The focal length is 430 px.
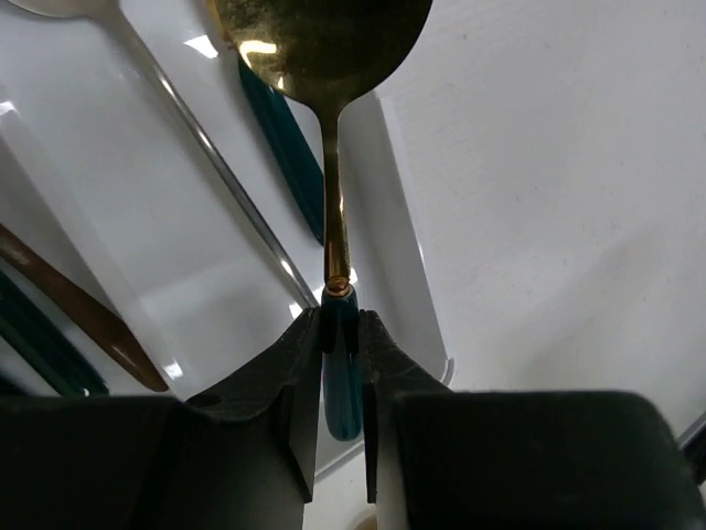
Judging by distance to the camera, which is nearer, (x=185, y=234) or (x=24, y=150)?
(x=24, y=150)

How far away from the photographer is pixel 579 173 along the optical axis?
266mm

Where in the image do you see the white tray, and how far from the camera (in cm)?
(410, 248), 21.5 cm

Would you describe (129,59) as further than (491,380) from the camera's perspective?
No

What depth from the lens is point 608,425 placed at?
0.106ft

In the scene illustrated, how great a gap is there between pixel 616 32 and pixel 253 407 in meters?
0.288

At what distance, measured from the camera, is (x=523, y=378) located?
0.303 m

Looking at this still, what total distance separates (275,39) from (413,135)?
12.4 centimetres

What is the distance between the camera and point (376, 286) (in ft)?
0.688

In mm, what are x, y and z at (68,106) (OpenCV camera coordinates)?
(-89, -51, 132)

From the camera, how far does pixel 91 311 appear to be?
5.75 inches

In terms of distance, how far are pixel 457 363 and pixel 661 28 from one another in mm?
239

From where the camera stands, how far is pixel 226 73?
0.491 feet

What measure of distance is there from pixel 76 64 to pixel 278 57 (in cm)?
8.3

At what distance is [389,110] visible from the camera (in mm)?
190

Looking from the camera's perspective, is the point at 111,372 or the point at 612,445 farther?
the point at 111,372

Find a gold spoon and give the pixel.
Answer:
[320,45]

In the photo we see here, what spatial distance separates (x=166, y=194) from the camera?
0.153 metres

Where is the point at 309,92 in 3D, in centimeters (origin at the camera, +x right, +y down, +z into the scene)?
(-1.0, -3.8, 9.2)
